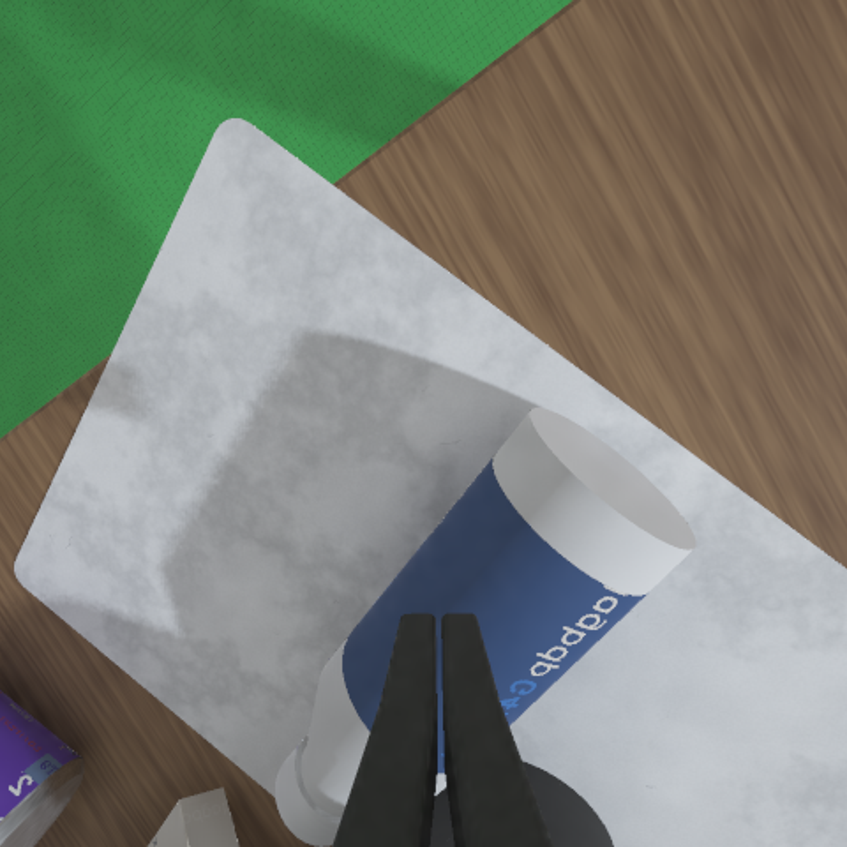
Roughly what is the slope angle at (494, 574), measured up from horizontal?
22 degrees.
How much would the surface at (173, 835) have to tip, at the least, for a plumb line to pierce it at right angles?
38 degrees.
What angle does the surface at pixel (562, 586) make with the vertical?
83 degrees.
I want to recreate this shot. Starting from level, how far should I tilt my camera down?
69 degrees.
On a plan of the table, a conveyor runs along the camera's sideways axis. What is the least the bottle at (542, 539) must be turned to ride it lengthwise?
55 degrees.
